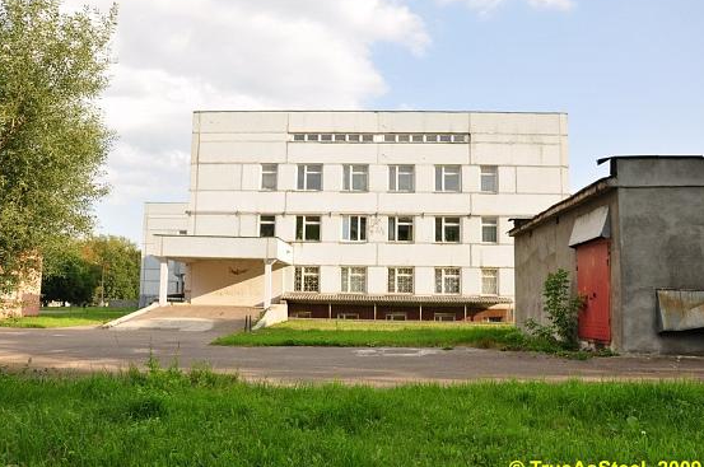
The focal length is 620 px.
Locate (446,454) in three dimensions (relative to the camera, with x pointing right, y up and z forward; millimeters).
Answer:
(745, -1752, 4872)

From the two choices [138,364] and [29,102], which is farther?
[138,364]

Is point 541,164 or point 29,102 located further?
point 541,164

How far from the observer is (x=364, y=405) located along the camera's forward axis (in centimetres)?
631

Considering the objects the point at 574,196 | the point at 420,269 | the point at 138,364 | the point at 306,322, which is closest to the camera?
the point at 138,364

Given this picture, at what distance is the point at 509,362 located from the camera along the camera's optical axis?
12261 millimetres

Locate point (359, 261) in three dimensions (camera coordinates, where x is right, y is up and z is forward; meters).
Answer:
(0.50, -1.82, 40.12)

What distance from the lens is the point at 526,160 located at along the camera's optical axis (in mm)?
40539

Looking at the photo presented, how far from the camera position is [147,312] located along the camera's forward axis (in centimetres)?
3262

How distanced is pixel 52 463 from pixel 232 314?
92.4 ft

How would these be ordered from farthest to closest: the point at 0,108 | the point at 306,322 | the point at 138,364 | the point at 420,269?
1. the point at 420,269
2. the point at 306,322
3. the point at 138,364
4. the point at 0,108

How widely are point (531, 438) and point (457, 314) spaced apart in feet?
113

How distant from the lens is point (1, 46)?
9.60 meters

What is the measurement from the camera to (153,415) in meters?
6.16

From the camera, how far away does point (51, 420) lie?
19.2 ft

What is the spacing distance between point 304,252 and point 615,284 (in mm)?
28434

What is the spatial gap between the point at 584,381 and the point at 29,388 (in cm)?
747

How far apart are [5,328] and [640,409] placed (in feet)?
83.5

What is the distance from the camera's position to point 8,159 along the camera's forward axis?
9288 mm

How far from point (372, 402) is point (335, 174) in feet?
115

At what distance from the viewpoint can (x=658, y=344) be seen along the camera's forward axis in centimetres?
1269

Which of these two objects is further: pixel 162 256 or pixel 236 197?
pixel 236 197

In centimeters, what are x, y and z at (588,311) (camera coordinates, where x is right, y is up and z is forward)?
(568, -186, 1480)
